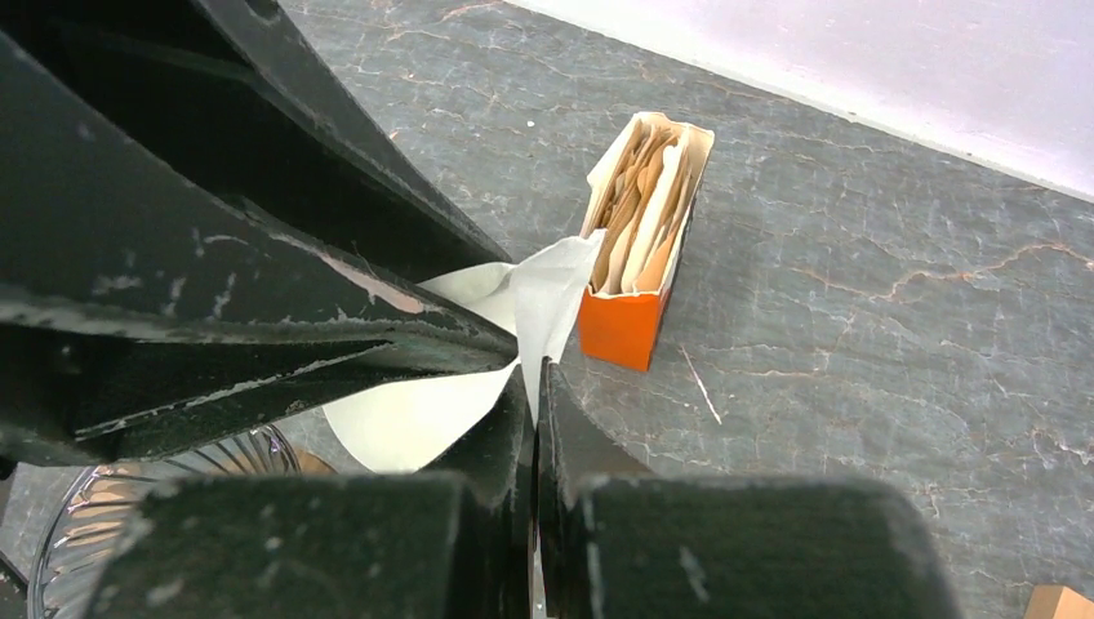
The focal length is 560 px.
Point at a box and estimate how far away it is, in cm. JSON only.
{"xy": [628, 293], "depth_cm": 34.7}
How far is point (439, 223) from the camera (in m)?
0.109
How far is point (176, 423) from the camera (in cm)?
10.2
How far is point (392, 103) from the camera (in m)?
0.595
